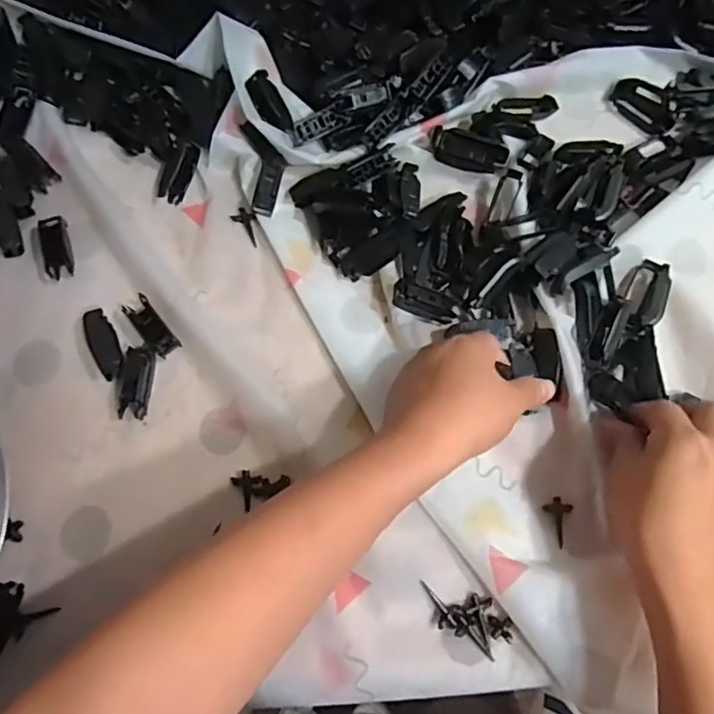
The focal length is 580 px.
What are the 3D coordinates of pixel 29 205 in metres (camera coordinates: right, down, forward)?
(-0.246, -0.115, 0.443)

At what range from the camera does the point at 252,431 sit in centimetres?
39.7

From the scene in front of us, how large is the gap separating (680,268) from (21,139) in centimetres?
51.1

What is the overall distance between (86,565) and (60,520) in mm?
35

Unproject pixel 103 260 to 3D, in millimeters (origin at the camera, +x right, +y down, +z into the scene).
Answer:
(-188, -72, 437)

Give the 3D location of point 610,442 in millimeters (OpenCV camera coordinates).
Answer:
(162, 55, 369)

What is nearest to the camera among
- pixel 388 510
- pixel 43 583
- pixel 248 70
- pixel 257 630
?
pixel 257 630

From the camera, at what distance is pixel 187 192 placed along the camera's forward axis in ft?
1.477

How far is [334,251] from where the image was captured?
426mm

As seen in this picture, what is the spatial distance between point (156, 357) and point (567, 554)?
0.993 feet

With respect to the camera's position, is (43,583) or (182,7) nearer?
(43,583)

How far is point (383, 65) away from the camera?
0.453m

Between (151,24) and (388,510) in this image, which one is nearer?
(388,510)

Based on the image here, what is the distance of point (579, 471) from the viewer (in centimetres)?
38.1

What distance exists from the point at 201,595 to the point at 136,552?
0.141 metres

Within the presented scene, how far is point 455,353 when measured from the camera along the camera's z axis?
0.348 meters

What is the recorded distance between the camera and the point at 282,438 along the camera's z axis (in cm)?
39.2

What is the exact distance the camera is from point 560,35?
45.5 centimetres

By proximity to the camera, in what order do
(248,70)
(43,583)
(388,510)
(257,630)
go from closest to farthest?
(257,630) < (388,510) < (43,583) < (248,70)

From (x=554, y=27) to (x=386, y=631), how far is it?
1.527 ft

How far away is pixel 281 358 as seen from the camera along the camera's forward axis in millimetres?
413

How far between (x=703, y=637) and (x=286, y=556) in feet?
0.685
